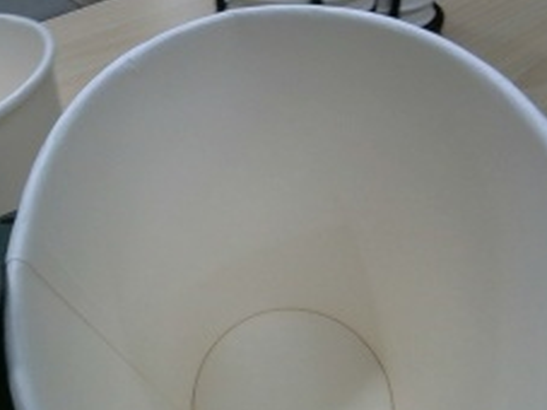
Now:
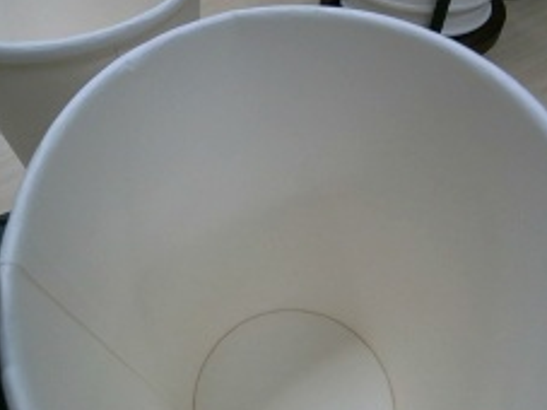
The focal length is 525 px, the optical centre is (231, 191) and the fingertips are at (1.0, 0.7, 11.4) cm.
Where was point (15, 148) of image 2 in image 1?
out of view
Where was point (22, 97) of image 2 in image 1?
out of view
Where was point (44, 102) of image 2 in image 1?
out of view
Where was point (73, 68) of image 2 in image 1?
out of view
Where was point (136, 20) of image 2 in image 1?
[0, 105]
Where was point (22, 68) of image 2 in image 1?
out of view
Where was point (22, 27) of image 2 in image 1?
out of view
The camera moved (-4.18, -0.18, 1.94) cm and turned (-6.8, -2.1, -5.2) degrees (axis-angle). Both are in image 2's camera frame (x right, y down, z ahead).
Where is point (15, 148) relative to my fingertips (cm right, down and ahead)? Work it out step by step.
Same point in image 1: out of view, so can't triangulate
Depth by eye ≈ 17.0 cm
Right of the camera = (x - centre x) * depth / focal length = (15 - 231) * 17.0 / 525 = -7.0 cm
Down from the camera = (y - centre y) * depth / focal length = (148 - 191) * 17.0 / 525 = -1.4 cm
Offset = (right, down, depth) - fingertips = (-7.0, -1.4, 17.0) - (1.0, 0.7, 11.4) = (-8.0, -2.1, 5.6) cm
If I closed now, would that point be between the fingertips? no
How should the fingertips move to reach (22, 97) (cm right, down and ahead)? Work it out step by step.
Same point in image 1: out of view, so can't triangulate
Depth by eye ≈ 14.1 cm
Right of the camera = (x - centre x) * depth / focal length = (22 - 231) * 14.1 / 525 = -5.6 cm
Down from the camera = (y - centre y) * depth / focal length = (97 - 191) * 14.1 / 525 = -2.5 cm
Offset = (right, down, depth) - fingertips = (-5.6, -2.5, 14.1) - (1.0, 0.7, 11.4) = (-6.6, -3.2, 2.7) cm
If I closed now, would that point be between the fingertips? no
